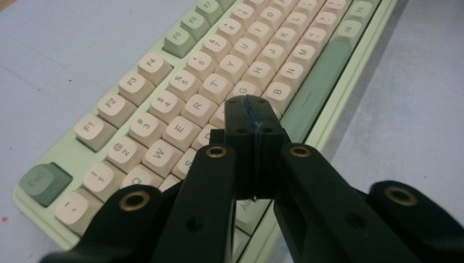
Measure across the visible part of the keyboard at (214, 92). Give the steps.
Real span ≈ 25.2 cm
Endpoints: (39, 161), (383, 27)
Span in pixels = √((383 - 39)² + (161 - 27)²) = 369 px
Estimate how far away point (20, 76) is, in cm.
22.5
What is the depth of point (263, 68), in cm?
15.7
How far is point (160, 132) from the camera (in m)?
0.143
